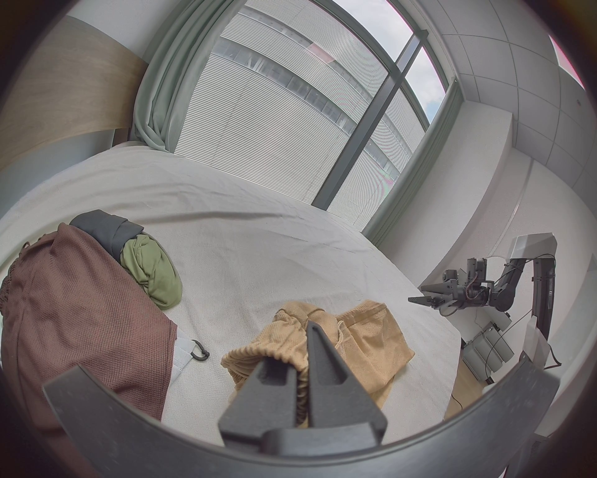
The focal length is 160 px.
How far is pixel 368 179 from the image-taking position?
154.6cm

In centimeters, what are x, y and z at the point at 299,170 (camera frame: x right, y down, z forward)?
(2.0, -58.6, 131.0)

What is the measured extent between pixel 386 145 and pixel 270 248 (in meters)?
1.665

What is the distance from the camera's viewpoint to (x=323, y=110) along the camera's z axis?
107.7 centimetres

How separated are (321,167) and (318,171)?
0.127ft

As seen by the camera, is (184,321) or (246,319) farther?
(246,319)

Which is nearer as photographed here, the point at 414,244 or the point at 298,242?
the point at 298,242

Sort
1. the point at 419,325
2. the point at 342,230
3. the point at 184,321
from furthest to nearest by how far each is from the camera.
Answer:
the point at 342,230, the point at 419,325, the point at 184,321

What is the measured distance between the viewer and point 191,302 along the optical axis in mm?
226

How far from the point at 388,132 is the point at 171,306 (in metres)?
1.954

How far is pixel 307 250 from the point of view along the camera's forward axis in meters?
0.598

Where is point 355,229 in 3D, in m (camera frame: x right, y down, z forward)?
(0.565, -0.098, 1.529)

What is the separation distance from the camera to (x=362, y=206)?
172.9 centimetres

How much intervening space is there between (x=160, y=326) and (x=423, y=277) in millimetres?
2221

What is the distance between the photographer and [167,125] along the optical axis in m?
0.648

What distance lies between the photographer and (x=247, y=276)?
34.1 centimetres

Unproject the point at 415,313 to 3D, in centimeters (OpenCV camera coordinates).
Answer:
(53.3, 33.5, 59.0)

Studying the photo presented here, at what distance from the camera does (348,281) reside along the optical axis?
1.803ft

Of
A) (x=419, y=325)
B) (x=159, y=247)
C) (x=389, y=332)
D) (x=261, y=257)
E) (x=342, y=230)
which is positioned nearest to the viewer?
(x=159, y=247)

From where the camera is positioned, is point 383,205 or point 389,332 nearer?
point 389,332

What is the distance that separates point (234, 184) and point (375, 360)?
37.07 inches

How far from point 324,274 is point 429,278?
189.7cm

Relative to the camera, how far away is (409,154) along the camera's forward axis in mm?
1542
